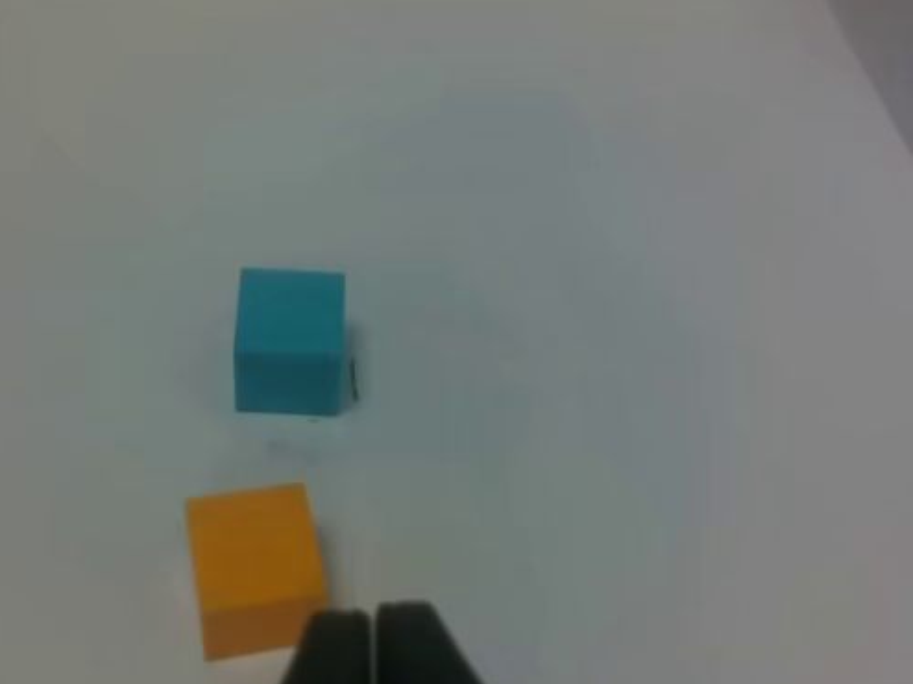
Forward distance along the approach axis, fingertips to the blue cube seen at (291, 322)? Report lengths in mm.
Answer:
295 millimetres.
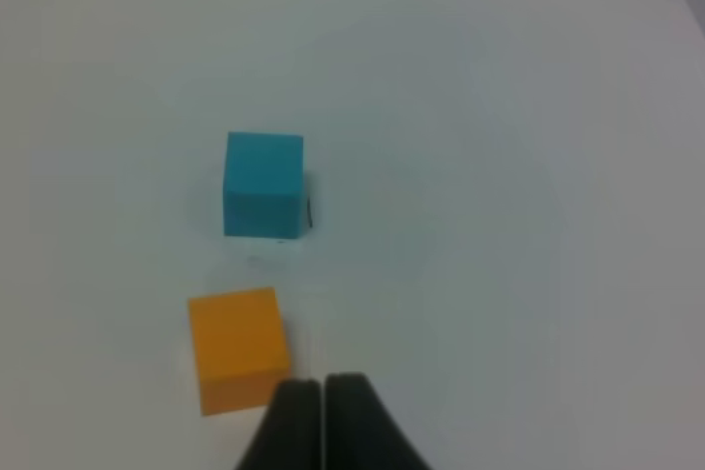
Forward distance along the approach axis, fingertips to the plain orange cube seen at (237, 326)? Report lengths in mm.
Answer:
220 millimetres.
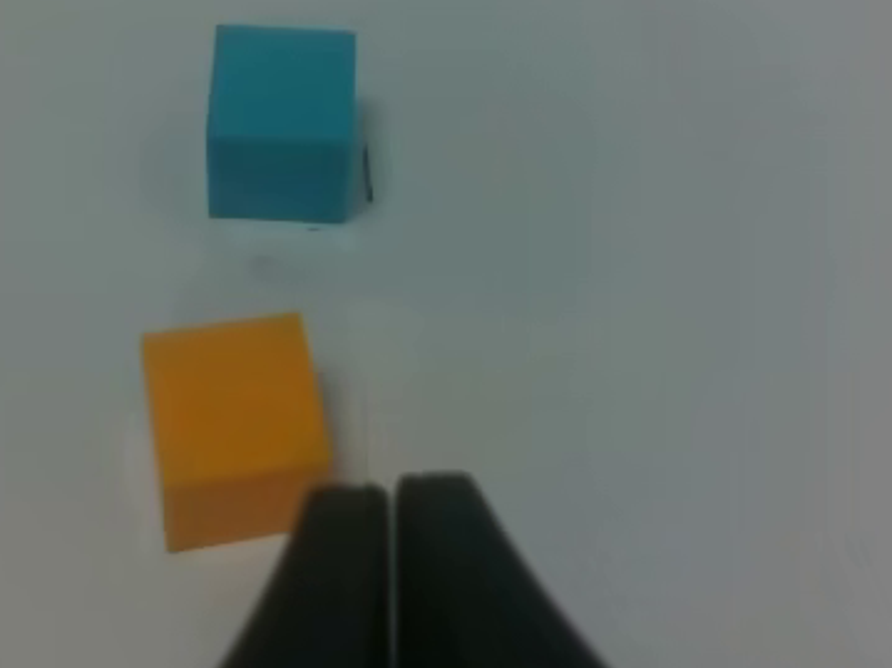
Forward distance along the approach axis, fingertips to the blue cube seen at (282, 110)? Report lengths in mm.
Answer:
292 millimetres.
